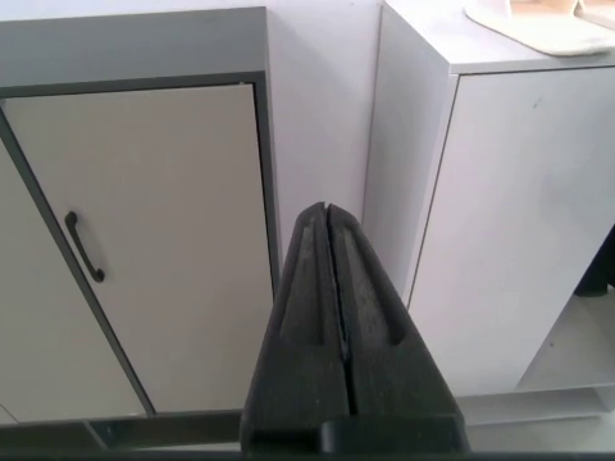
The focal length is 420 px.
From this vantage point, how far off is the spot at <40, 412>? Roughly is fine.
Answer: 71 centimeters.
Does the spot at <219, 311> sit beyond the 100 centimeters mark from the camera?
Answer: Nope.
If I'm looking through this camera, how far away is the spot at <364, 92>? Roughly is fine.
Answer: 69 centimeters.
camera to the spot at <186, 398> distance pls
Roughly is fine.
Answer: 74 centimeters.
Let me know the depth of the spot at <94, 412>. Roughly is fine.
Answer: 73 centimeters.
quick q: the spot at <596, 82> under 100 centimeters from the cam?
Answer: Yep.
